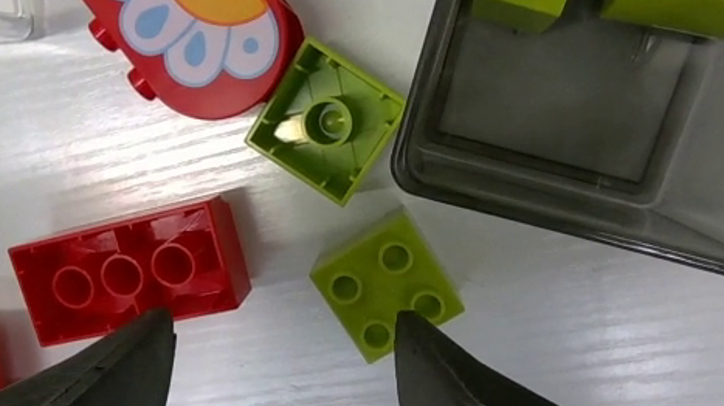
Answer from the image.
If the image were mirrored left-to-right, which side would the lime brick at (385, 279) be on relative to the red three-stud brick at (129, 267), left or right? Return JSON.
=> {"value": "left"}
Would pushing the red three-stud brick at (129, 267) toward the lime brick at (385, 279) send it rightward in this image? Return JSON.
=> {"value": "yes"}
